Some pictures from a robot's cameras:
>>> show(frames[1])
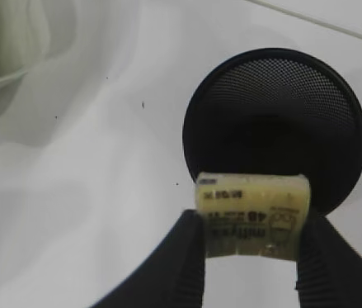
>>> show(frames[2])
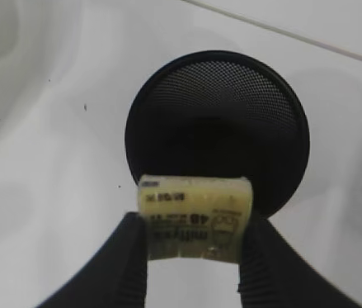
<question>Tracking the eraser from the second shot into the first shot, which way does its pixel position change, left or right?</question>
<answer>Right</answer>
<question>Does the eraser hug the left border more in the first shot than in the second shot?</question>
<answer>No</answer>
